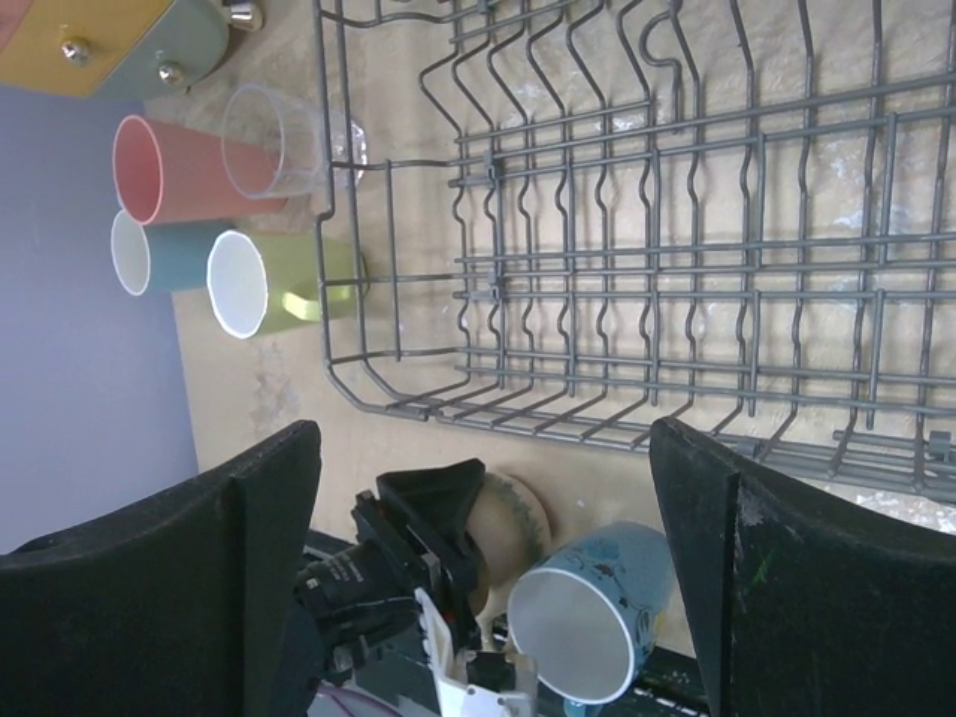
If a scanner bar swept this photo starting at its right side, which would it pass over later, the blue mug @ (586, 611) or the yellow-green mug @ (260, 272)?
the yellow-green mug
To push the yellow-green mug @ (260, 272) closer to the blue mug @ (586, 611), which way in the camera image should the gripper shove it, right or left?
right
